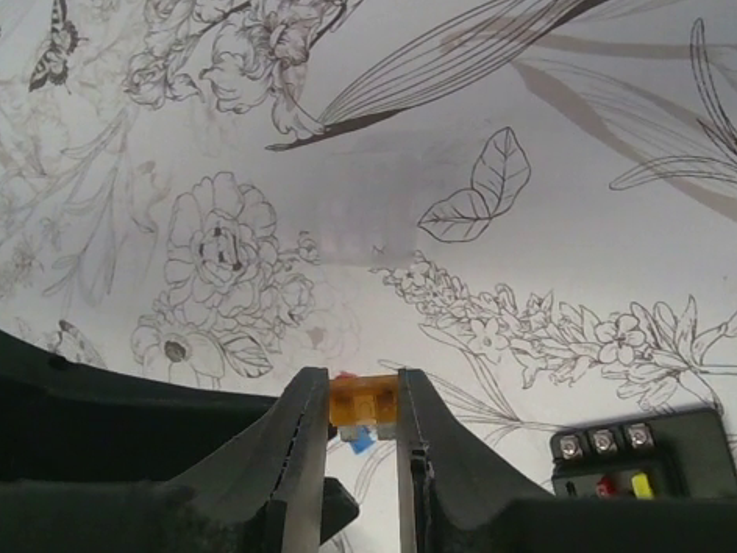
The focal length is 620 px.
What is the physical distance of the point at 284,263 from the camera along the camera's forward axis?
37.3 cm

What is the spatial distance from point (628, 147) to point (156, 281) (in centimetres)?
32.4

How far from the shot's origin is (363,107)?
1.121ft

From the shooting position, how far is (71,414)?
16.7cm

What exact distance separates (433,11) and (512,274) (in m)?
0.140

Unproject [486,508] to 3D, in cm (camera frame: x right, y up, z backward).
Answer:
(1.3, -2.6, -6.9)

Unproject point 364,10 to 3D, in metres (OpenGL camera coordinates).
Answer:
(-0.002, 0.145, -0.342)

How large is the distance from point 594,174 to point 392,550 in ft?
0.721

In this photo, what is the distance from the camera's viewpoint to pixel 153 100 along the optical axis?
44.5 centimetres

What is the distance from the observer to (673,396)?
0.824ft

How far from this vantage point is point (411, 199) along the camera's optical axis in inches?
12.73

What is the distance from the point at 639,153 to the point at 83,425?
234 mm

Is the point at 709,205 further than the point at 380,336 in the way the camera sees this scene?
No

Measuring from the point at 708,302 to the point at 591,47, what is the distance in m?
0.121

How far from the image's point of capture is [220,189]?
0.405 meters

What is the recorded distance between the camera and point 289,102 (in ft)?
1.220

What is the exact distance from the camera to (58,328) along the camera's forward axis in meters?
0.518

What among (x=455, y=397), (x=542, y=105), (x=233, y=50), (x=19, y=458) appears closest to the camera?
(x=19, y=458)

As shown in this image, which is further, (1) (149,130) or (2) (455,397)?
(1) (149,130)

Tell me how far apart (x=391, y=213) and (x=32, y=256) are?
37.6 cm

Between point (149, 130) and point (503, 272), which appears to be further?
point (149, 130)

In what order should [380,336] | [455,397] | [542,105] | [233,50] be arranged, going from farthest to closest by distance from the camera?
1. [233,50]
2. [380,336]
3. [455,397]
4. [542,105]

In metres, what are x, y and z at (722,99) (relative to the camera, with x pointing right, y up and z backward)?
(0.140, 0.070, -0.244)
